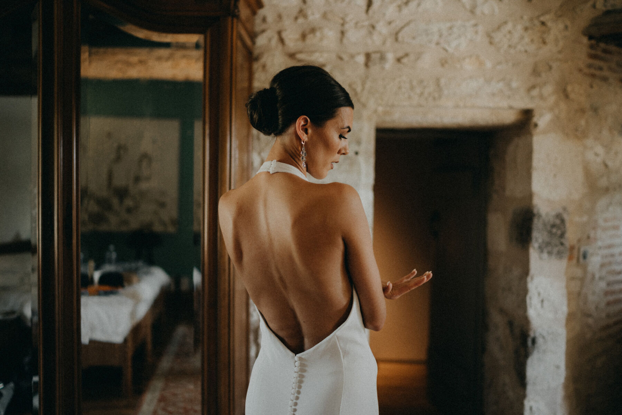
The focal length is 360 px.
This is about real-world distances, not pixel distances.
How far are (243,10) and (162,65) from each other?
55 cm

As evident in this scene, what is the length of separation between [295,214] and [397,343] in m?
3.63

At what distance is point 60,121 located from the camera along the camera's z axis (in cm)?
160

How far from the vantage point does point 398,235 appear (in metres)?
4.19

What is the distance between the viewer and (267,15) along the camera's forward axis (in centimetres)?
223

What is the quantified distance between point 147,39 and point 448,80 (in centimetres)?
176

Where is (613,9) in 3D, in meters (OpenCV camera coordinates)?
(1.89, -1.24, 2.23)

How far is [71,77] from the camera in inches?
63.9

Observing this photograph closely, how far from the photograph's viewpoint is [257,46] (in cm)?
224

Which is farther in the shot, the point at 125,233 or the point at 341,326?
the point at 125,233

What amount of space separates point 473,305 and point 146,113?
8.70ft

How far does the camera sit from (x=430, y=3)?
221cm

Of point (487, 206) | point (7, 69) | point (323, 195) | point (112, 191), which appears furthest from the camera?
point (487, 206)

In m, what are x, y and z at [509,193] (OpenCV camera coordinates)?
(1.36, -0.10, 2.44)

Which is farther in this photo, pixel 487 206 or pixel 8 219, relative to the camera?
pixel 487 206

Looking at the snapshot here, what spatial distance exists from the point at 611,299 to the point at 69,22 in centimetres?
353

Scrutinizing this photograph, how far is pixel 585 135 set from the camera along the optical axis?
2.29 meters

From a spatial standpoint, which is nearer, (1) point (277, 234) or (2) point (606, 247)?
(1) point (277, 234)

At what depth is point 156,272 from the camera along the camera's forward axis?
2115mm

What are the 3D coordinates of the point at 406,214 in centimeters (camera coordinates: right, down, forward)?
(112, 8, 421)

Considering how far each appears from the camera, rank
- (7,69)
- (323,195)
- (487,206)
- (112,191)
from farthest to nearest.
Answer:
(487,206) > (112,191) > (7,69) > (323,195)

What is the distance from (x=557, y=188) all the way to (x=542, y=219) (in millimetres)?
217

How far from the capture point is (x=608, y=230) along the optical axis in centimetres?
238
